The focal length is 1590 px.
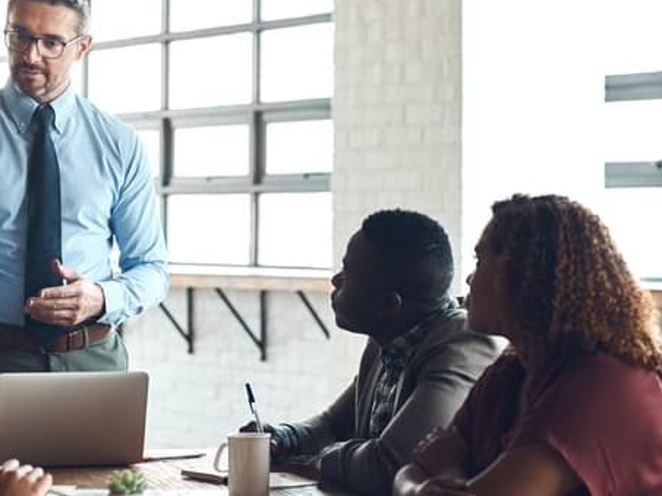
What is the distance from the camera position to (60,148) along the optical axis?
3502 mm

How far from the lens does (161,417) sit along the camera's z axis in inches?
309

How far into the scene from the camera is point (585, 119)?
19.7 feet

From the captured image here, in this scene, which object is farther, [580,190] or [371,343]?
[580,190]

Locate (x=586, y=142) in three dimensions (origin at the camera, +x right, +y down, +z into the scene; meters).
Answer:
(0.95, -0.39, 5.98)

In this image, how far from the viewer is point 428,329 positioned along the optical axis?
2909 millimetres

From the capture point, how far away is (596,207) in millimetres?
5961

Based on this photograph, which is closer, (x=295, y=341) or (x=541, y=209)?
(x=541, y=209)

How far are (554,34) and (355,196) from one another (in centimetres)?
97

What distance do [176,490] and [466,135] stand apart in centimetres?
319

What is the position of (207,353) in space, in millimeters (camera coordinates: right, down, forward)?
(-595, 507, 7642)

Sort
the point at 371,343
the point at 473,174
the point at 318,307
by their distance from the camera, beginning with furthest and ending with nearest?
1. the point at 318,307
2. the point at 473,174
3. the point at 371,343

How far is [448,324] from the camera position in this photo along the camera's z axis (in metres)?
2.89

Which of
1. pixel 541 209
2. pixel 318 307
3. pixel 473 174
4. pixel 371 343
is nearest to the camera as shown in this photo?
pixel 541 209

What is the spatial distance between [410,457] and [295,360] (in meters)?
4.47

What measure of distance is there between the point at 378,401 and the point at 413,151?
9.59 ft

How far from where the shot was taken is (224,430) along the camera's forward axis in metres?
7.57

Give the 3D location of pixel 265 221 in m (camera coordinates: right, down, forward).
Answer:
(-0.32, -0.13, 7.72)

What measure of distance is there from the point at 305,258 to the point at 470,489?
5245 mm

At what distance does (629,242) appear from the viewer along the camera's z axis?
6126 mm

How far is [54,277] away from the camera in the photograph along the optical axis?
336 cm

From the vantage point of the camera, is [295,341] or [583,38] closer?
[583,38]

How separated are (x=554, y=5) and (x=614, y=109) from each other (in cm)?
52
